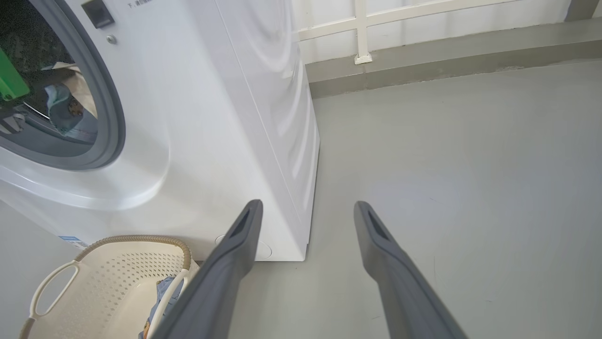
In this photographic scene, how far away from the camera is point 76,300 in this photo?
16.74 inches

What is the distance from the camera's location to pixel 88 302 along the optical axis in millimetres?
443

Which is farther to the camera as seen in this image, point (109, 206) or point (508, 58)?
point (508, 58)

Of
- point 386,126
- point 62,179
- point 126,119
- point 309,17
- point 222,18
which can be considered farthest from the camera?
point 309,17

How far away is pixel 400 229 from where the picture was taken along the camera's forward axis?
0.469 meters

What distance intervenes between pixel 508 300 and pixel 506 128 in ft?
1.522

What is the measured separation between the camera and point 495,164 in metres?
0.527

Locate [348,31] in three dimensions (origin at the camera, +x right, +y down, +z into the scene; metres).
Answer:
(0.189, -0.552, 0.924)

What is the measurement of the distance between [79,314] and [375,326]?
55.7 cm

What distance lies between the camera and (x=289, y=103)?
1.356 ft

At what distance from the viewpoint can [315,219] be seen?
538 millimetres

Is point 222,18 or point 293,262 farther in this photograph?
point 293,262

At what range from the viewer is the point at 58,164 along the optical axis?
35.6cm

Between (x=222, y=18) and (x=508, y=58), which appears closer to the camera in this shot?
(x=222, y=18)

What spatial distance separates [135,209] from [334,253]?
0.370 meters

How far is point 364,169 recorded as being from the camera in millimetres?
621

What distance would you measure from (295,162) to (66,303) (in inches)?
20.20

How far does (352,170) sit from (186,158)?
44.5 cm

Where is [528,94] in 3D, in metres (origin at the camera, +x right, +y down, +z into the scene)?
(0.694, -0.228, 0.679)

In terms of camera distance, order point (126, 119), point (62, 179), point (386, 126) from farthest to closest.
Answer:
point (386, 126)
point (62, 179)
point (126, 119)

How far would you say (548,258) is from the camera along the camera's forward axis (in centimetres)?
36.3

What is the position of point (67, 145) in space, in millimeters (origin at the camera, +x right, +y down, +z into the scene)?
(-395, -39, 370)

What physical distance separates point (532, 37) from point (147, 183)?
128.8 cm
